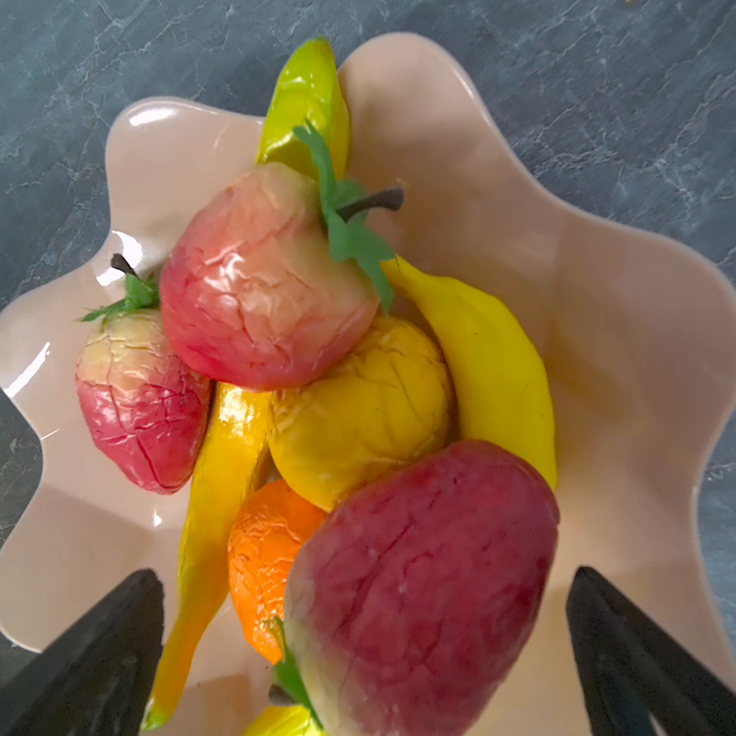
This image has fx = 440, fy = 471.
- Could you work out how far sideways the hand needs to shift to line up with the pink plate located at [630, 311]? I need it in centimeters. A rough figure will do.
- Approximately 7 cm right.
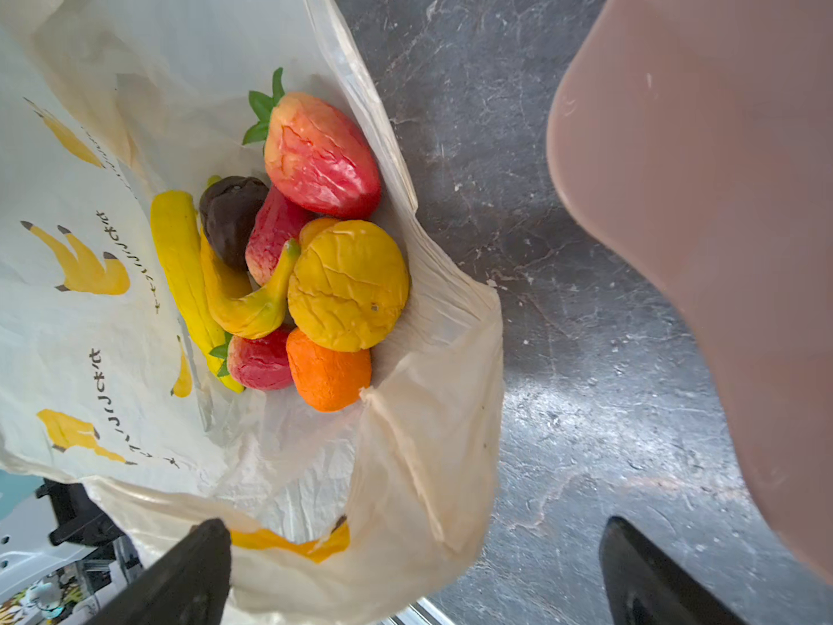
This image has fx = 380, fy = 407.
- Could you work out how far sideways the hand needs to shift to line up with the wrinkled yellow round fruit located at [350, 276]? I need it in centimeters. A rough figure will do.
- Approximately 3 cm left.
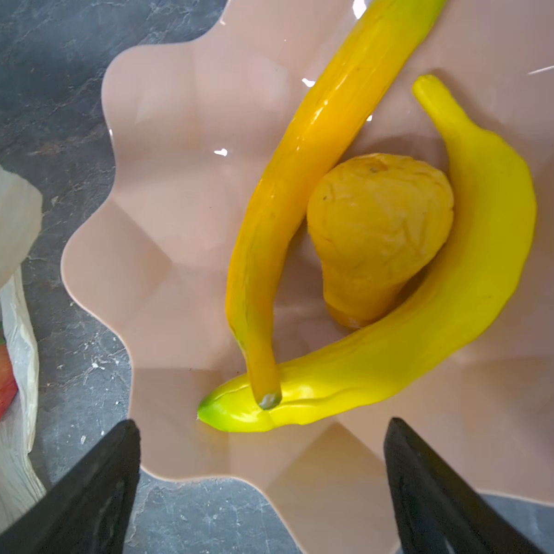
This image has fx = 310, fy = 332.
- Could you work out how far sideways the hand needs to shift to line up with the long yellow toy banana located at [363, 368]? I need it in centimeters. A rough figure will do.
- Approximately 4 cm right.
